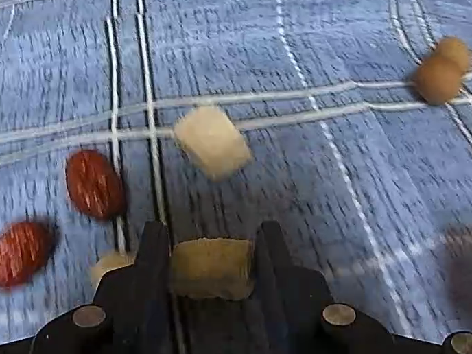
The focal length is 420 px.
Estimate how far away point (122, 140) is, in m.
0.173
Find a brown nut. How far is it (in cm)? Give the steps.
Pixel: (95, 187)
Opposite edges: (70, 197), (117, 173)
Apparent size = sqrt((117 - 70)^2 + (197 - 173)^2) = 53 px
True size ≈ 1.9 cm
Distance from the camera = focal length * true size / apparent size = 420 * 1.9 / 53 = 15.1 cm
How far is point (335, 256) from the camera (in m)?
0.136
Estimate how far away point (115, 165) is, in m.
0.164
